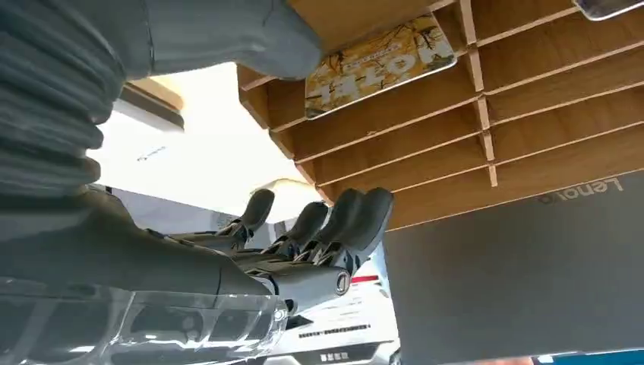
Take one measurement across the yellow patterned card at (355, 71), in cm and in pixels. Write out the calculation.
True size ≈ 5.4 cm
Endpoints: (306, 90), (446, 37)
Size in pixels = sqrt((446 - 306)^2 + (90 - 37)^2) = 150 px
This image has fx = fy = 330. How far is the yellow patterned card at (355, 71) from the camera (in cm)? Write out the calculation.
Distance = focal length * true size / size in pixels = 330 * 5.4 / 150 = 11.9 cm
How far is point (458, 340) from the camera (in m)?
0.267
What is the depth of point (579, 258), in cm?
25.7
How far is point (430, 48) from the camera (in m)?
0.113
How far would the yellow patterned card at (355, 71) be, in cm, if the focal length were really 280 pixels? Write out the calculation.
Distance = focal length * true size / size in pixels = 280 * 5.4 / 150 = 10.1 cm
